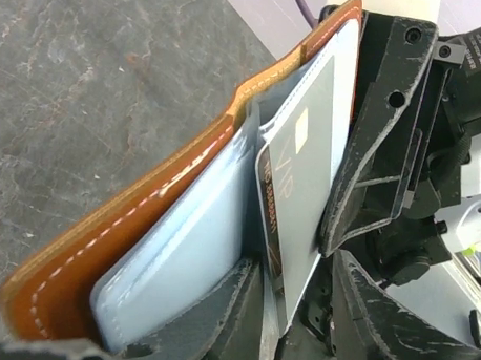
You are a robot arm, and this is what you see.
**Question:** What's the along-axis gap between the gripper tips and the pale credit card seen at <301, 190>?
**Answer:** 1.8 cm

**Question:** how much left or right till im lined up with the pale credit card seen at <301, 190>
**Answer:** Right: 0.2 cm

